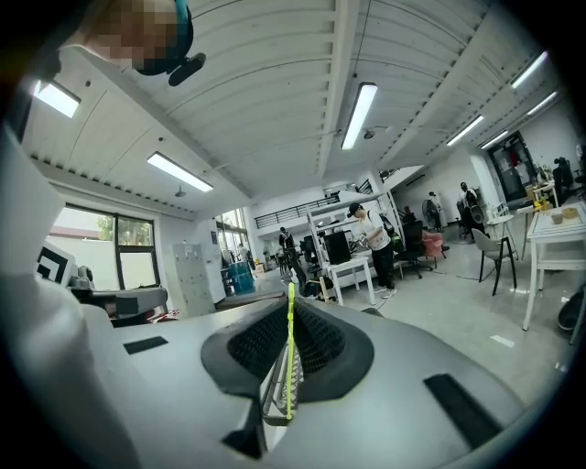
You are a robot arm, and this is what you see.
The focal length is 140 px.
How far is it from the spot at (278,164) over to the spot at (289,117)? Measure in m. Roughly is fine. 1.1
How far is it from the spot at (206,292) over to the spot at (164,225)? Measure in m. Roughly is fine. 1.9
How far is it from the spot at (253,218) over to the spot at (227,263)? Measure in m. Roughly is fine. 2.3
